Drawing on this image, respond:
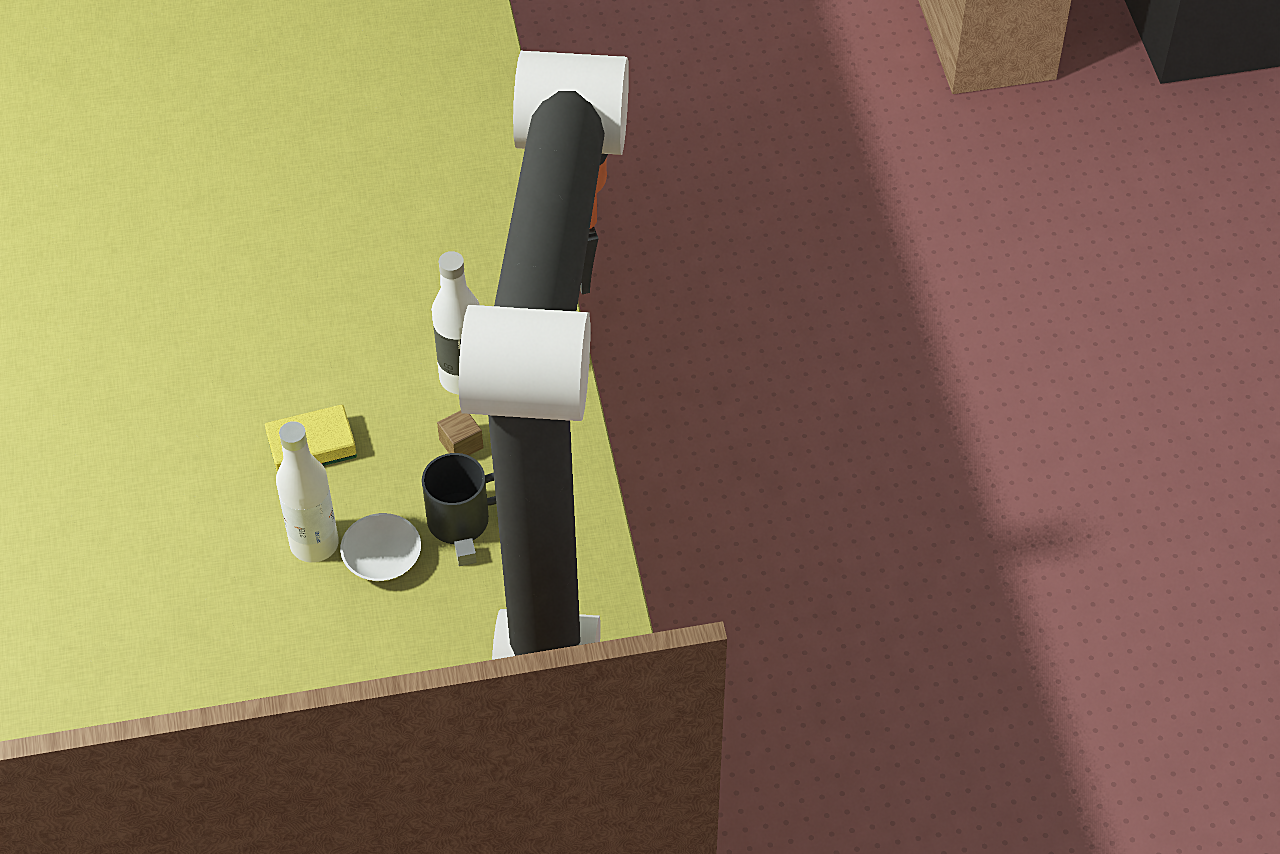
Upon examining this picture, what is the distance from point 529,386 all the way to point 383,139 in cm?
123.9

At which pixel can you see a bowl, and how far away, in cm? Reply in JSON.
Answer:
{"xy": [380, 547], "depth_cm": 303.8}

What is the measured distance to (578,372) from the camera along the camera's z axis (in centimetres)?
226.9

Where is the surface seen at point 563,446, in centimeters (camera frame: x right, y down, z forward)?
(-7.4, 1.9, 239.7)

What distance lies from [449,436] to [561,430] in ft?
2.417

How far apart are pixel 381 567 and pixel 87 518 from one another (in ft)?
1.229

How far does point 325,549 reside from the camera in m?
3.018

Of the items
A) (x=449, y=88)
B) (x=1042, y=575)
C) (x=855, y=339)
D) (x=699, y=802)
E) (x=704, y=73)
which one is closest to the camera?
(x=699, y=802)

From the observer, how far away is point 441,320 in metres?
3.066

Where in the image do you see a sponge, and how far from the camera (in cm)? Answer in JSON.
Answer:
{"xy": [320, 434], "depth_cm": 310.5}

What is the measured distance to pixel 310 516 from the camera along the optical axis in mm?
2951

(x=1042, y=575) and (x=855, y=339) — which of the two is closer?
(x=1042, y=575)

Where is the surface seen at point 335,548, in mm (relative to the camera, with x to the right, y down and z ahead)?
(-371, 148, 3038)

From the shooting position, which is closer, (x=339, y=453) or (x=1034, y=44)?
(x=339, y=453)

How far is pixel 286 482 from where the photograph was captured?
2.911 m

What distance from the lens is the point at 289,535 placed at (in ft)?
9.852

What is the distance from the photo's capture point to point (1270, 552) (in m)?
3.817

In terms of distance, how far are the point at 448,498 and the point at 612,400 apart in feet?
3.078

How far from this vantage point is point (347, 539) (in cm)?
302.6
